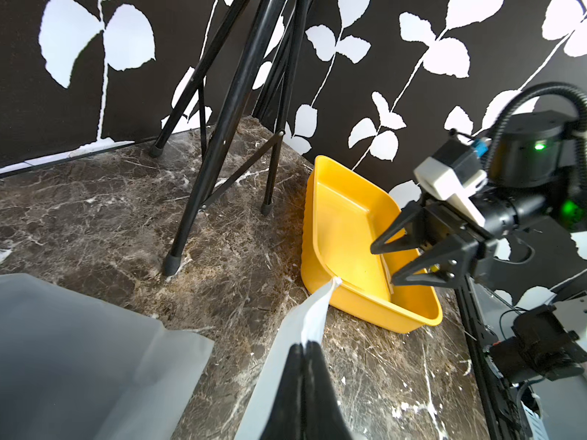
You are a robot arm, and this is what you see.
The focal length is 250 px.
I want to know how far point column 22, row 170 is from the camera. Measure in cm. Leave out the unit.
29.8
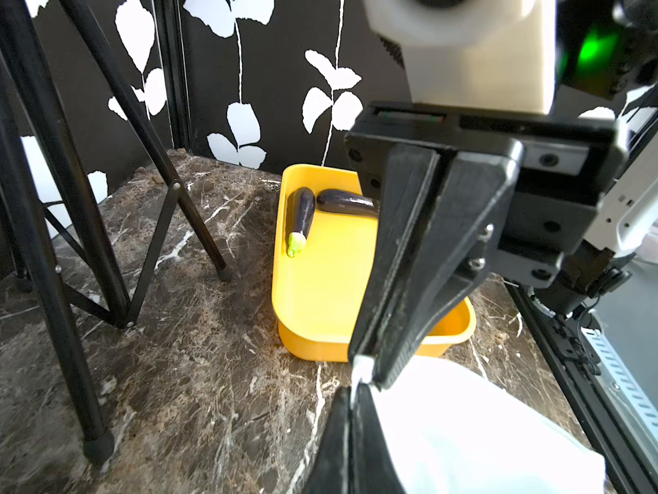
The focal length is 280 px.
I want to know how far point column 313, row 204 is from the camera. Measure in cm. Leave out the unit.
51.3
